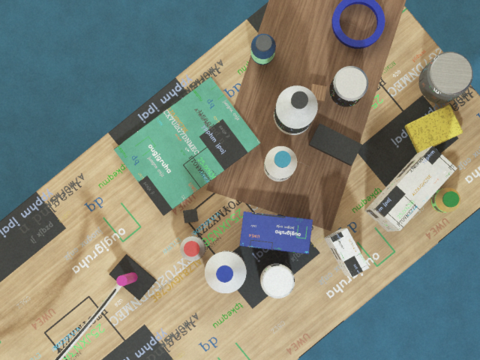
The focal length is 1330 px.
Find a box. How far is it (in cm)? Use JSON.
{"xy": [276, 232], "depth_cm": 254.2}
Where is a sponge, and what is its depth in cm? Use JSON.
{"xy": [433, 128], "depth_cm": 258.9}
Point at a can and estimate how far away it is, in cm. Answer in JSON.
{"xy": [349, 86], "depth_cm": 250.7}
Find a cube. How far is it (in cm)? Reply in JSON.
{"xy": [319, 92], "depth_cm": 260.0}
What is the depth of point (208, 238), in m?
2.616
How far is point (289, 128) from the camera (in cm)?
249.8
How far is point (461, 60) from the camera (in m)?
2.487
